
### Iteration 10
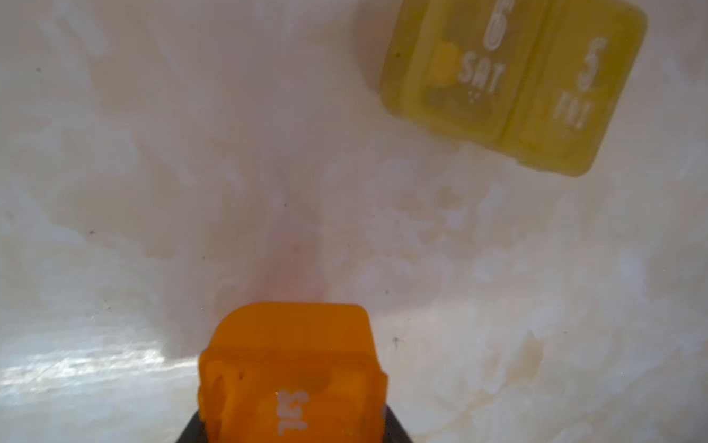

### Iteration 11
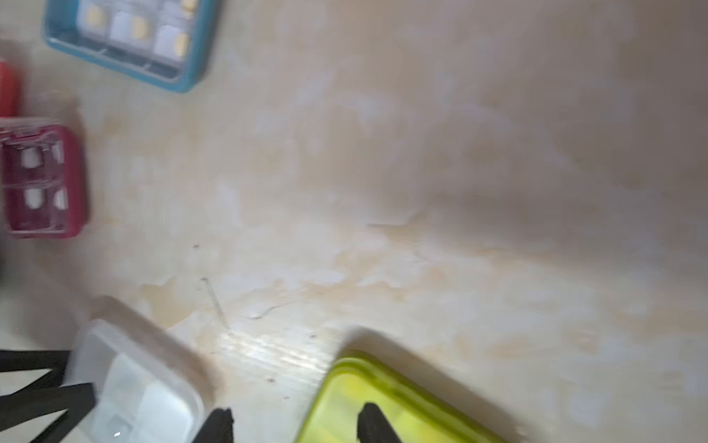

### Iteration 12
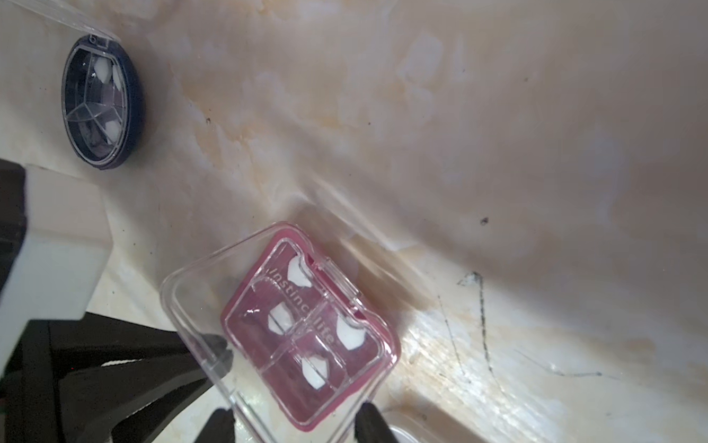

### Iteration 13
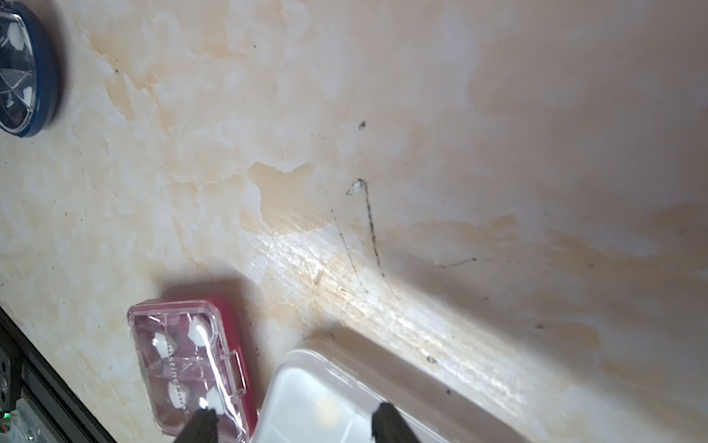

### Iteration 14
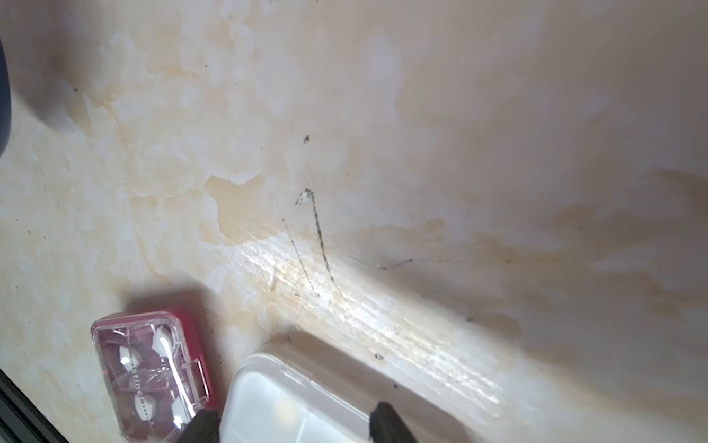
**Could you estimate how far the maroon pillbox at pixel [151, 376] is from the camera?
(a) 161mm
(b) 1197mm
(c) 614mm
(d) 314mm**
(a)

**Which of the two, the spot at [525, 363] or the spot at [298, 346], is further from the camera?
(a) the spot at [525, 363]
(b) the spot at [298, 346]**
(b)

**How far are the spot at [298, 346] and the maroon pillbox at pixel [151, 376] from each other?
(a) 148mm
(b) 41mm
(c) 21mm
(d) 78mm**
(d)

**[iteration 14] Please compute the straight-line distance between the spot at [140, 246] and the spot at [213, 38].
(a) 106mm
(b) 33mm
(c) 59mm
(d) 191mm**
(a)

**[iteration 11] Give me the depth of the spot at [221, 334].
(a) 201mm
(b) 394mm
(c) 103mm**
(a)

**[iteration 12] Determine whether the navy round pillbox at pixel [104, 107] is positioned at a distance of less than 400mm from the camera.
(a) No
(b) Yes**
(b)

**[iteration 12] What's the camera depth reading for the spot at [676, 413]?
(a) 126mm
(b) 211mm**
(a)

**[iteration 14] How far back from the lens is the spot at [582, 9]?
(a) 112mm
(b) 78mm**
(a)

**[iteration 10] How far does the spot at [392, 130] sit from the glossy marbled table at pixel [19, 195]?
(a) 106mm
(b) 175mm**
(a)

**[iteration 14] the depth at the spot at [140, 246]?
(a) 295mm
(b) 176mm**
(b)

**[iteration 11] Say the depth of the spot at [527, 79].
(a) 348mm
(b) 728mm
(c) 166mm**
(c)

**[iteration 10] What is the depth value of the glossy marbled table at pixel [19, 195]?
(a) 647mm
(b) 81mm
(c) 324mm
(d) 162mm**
(b)

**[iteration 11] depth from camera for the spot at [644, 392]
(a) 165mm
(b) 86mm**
(a)

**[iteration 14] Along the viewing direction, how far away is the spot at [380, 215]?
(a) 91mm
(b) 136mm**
(b)

